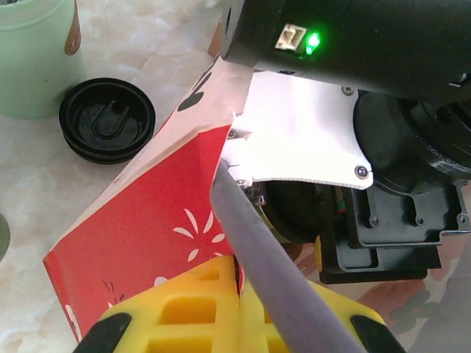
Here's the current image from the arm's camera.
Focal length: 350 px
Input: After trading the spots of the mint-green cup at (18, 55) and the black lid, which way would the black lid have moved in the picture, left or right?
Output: Left.
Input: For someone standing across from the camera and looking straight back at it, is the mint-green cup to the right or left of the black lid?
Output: Right.
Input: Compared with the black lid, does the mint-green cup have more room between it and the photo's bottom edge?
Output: Yes.
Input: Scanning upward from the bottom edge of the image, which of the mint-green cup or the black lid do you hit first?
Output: The black lid.
